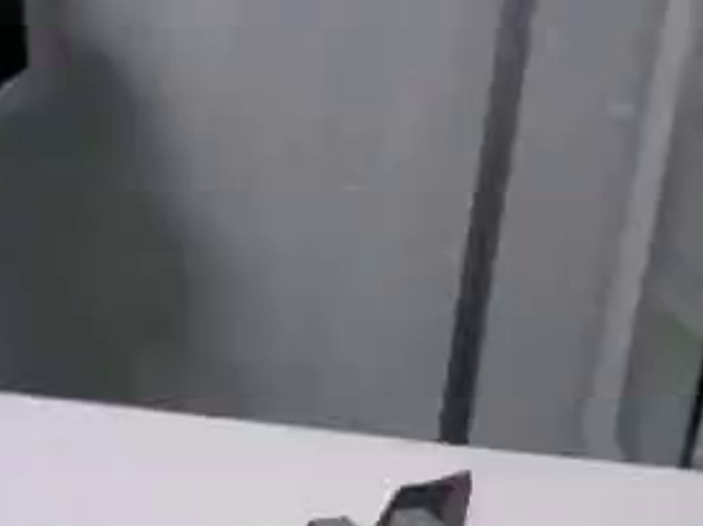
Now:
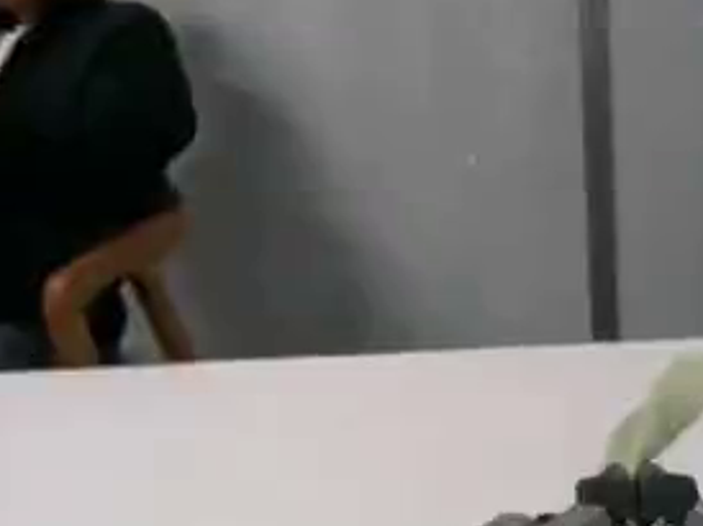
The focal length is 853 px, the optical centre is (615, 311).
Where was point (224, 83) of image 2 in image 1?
[72, 39]
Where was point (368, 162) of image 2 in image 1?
[229, 169]
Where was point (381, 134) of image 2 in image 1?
[250, 142]
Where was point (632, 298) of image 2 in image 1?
[489, 370]
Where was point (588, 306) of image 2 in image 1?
[441, 370]
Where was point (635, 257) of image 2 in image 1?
[501, 328]
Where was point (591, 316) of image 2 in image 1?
[442, 381]
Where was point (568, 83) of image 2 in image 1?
[466, 133]
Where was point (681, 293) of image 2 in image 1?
[542, 374]
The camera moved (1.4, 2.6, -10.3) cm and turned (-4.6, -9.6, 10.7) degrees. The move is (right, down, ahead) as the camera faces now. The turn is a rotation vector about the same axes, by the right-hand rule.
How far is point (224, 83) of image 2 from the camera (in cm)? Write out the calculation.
Match in image 1: (72, 39)
Lens distortion: too large to triangulate
Depth: about 177.5 cm
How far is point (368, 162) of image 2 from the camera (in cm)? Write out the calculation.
Match in image 1: (229, 169)
Lens distortion: small
With the camera's turn undone = (229, 169) rotated by (4.6, 9.6, -10.7) degrees = (362, 167)
Disparity in x = 362 - 368 = -6 px, too small to triangulate
Depth: about 184.4 cm
